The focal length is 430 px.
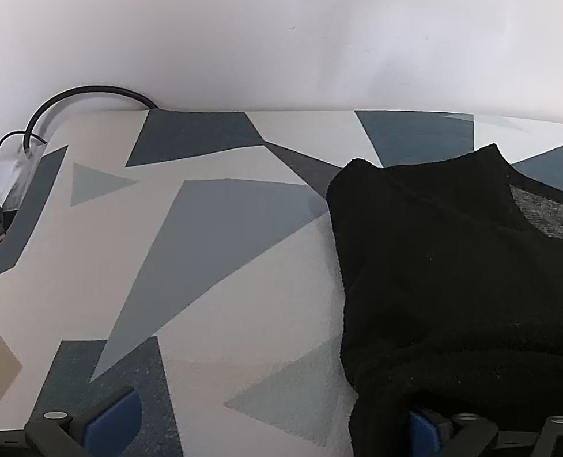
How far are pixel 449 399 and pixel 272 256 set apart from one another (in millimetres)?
127

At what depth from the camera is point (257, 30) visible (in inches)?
13.10

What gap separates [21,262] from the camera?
246mm

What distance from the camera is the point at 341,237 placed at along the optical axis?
0.214 m

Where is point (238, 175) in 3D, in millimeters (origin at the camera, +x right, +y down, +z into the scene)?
(-29, -37, 291)

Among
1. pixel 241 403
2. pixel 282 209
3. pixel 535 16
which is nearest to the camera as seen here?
pixel 241 403

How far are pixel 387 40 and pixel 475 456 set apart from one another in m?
0.339

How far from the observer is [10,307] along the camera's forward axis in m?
0.214

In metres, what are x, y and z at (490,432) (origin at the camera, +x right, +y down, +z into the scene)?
(0.050, 0.045, 0.083)

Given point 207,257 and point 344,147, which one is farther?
point 344,147

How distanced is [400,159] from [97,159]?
23.4 cm

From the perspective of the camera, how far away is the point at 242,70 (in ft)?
1.163

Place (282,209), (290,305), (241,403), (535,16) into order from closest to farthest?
(241,403) → (290,305) → (282,209) → (535,16)

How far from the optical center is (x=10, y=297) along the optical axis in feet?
0.723

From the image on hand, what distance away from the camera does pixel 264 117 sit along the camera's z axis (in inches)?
14.11

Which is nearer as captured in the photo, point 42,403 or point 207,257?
point 42,403

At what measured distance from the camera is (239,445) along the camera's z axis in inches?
5.73

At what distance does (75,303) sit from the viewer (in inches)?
8.46

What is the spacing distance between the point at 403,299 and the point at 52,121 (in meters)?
0.358

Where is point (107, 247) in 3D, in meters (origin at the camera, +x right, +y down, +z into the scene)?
(-0.107, 0.009, 0.249)

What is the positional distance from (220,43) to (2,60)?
212 mm

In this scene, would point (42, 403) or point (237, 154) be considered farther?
point (237, 154)

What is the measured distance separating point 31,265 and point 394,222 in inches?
8.63
